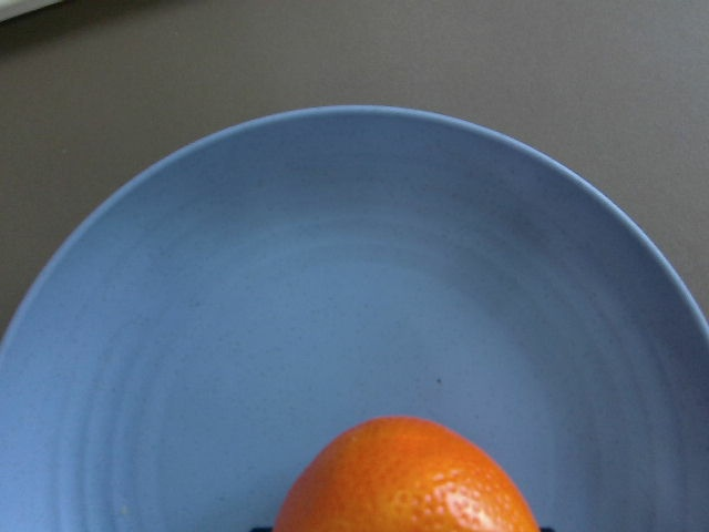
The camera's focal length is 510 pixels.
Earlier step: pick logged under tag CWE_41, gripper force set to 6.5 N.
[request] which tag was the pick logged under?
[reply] CWE_41
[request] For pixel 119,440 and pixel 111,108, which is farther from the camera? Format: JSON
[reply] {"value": "pixel 111,108"}
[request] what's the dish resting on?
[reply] a plain grey-brown flat surface
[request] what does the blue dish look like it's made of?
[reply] matte speckled plastic, by the look of it
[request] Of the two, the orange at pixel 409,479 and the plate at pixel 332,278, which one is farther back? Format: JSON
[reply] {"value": "plate"}
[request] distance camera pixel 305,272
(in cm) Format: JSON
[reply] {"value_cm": 18.2}
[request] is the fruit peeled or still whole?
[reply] unpeeled, skin still on
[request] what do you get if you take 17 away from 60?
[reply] 60 minus 17 is 43.
